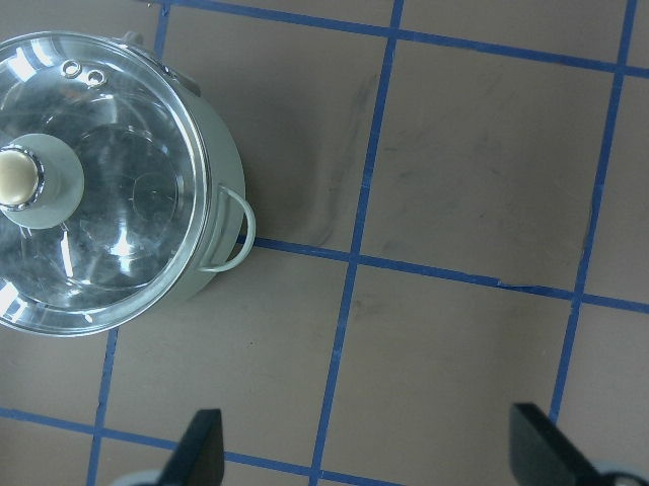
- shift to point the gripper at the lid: Left: 197 mm, up: 92 mm
